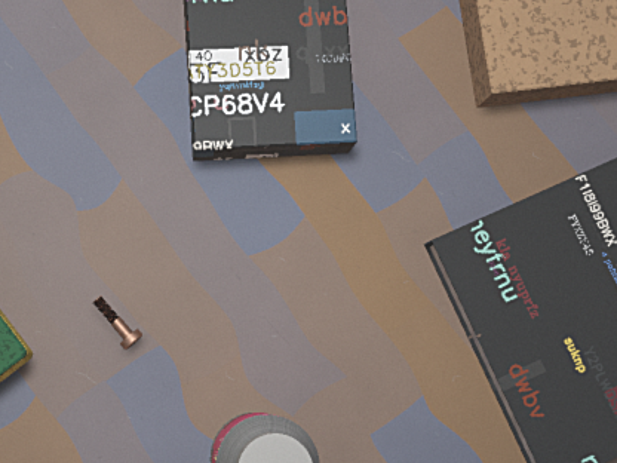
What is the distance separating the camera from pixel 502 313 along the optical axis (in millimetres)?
567

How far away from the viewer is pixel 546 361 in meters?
0.566

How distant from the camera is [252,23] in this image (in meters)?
0.560

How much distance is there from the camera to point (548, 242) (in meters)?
0.575

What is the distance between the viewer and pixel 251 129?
0.553m

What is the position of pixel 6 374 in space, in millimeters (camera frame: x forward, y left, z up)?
(537, 141, -67)

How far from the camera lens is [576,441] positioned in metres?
0.563

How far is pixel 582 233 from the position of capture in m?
0.577

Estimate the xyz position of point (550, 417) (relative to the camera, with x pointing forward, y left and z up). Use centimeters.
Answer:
(56.3, -11.3, -8.7)

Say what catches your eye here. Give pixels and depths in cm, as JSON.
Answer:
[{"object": "box", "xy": [269, 60], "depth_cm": 55.8}]

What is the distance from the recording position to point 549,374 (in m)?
0.566
